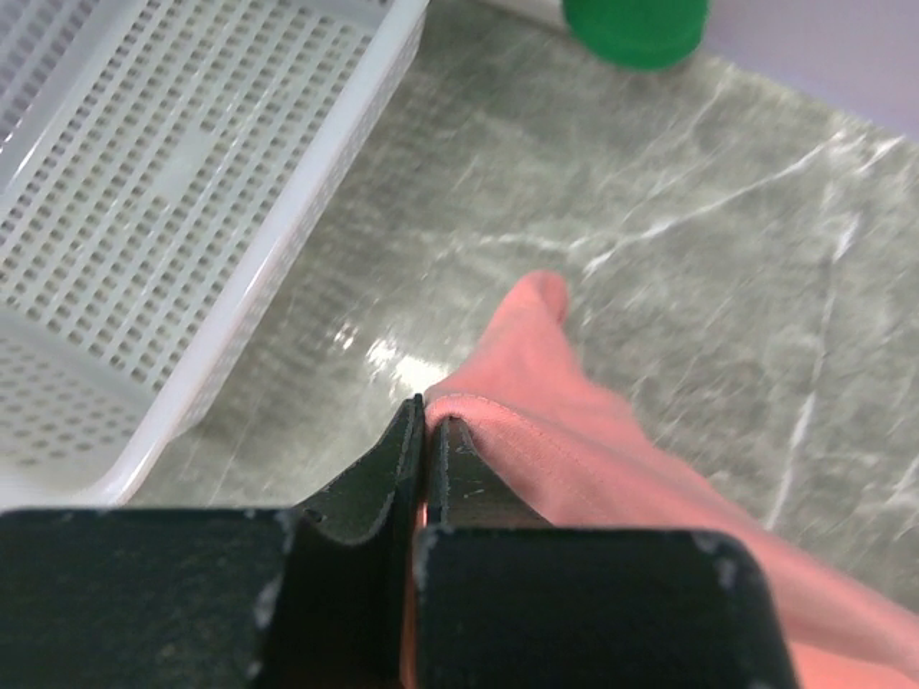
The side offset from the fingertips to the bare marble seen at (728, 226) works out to 162 millimeters right.
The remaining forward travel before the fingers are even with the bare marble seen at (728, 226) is 184 millimeters.
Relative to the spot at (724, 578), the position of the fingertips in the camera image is higher.
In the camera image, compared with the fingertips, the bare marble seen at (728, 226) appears higher.
